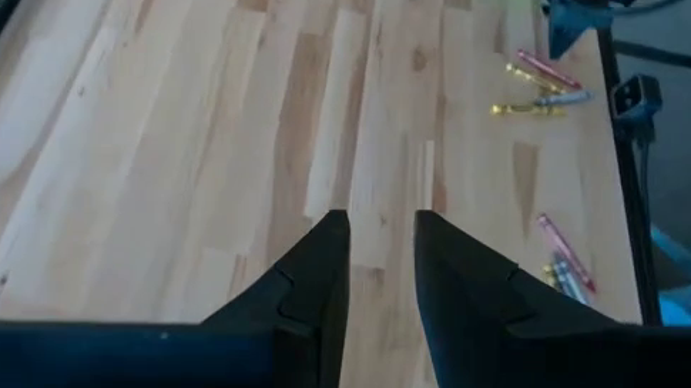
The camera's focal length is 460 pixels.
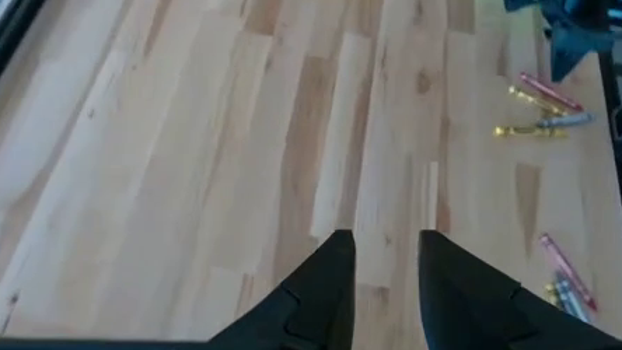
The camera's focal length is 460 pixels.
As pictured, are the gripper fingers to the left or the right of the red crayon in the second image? Left.
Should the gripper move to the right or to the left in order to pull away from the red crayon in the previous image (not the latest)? Left.
